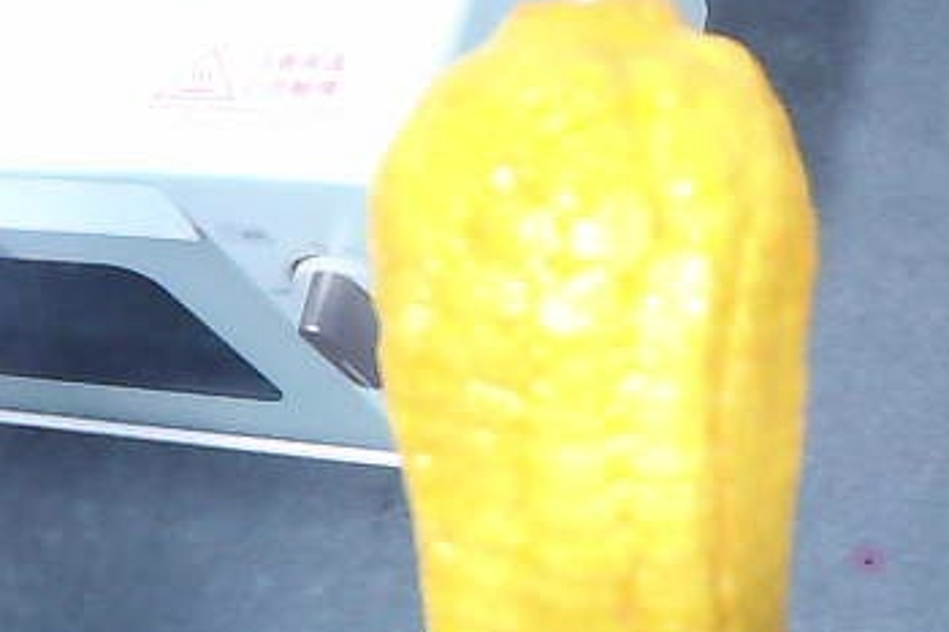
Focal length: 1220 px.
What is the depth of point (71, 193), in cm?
29.8
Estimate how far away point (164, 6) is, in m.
0.298
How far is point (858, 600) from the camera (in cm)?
41.8
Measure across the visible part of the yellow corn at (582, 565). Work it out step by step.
Real span ≈ 3.3 cm
Endpoints: (418, 565), (787, 565)
Span in pixels = 787 - 418 = 369 px
